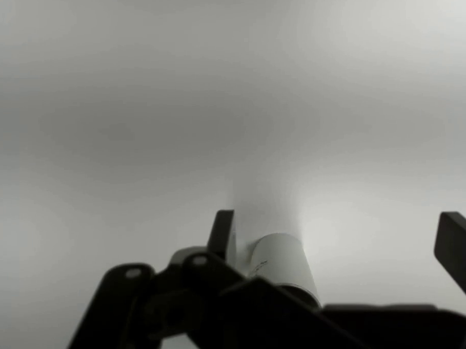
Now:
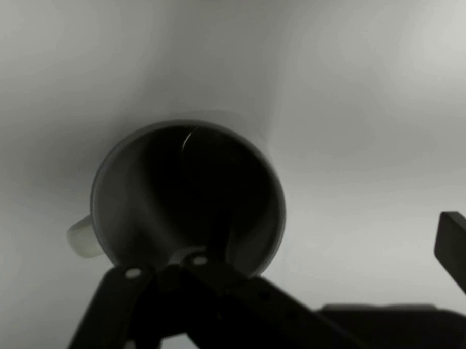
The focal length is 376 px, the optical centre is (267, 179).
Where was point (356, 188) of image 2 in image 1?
[359, 250]
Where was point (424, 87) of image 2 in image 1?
[379, 191]
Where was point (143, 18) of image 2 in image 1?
[221, 203]
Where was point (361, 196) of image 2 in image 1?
[364, 254]
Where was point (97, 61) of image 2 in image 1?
[204, 229]
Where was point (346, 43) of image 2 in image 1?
[329, 183]
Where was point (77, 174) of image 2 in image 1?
hidden
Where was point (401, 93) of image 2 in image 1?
[368, 197]
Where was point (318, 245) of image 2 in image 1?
[348, 285]
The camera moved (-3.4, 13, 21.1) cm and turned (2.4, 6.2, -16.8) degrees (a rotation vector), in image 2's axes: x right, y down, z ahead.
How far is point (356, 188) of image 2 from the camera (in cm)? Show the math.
Same point in image 1: (359, 250)
Lens distortion: small
With the camera's turn undone = (359, 250) rotated by (-2.4, -6.2, 16.8) degrees = (292, 282)
Parallax in y = 282 − 188 = 94 px
Pixels from centre = 282 − 179 = 103 px
Depth = (focal length × move down − pixels from centre × move ahead) / parallax = (376 × 13 − 103 × 21.1) / 94 = (4888 − 2173.3) / 94 = 2714.7 / 94 = 28.9 cm
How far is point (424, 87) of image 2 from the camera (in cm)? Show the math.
Same point in image 1: (379, 191)
Lens distortion: small
With the camera's turn undone = (379, 191) rotated by (-2.4, -6.2, 16.8) degrees = (327, 231)
Parallax in y = 231 − 87 = 144 px
Pixels from centre = 231 − 179 = 52 px
Depth = (focal length × move down − pixels from centre × move ahead) / parallax = (376 × 13 − 52 × 21.1) / 144 = (4888 − 1097.2) / 144 = 3790.8 / 144 = 26.3 cm
